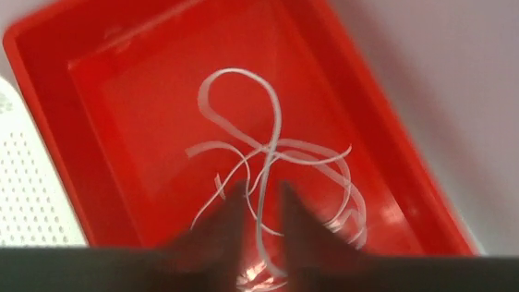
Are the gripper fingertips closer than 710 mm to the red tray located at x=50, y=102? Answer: yes
